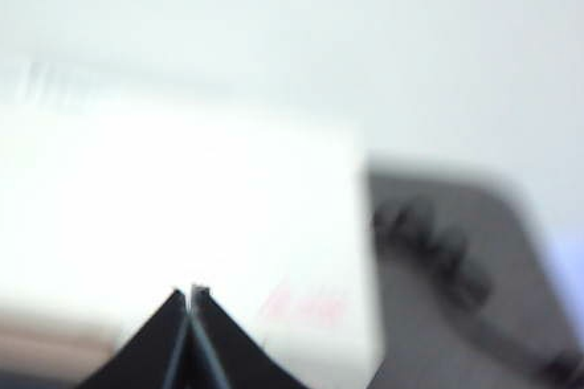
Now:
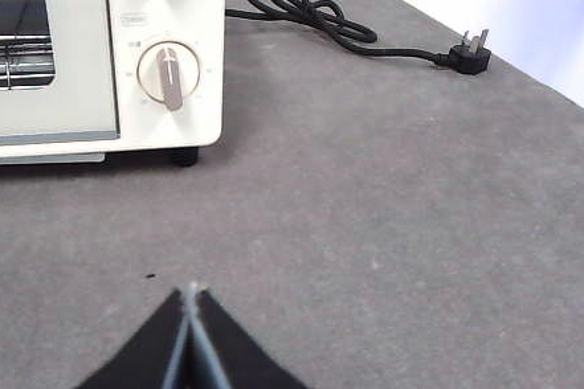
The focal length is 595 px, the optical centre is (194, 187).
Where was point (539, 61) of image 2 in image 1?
out of view
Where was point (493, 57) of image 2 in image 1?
out of view
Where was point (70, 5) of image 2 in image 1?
hidden
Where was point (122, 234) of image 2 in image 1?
out of view
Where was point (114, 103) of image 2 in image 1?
out of view
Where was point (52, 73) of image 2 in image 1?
out of view
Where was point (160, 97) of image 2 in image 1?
out of view
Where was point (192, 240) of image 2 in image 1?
out of view
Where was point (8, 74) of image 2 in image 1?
out of view
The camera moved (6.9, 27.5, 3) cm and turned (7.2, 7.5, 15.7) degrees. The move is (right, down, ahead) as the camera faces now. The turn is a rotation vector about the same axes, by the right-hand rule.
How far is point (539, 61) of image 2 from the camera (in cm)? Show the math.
Same point in image 1: out of view, so can't triangulate
Estimated depth ≈ 90.1 cm
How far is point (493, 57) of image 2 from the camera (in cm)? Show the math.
Same point in image 1: out of view, so can't triangulate
Estimated depth ≈ 59.0 cm
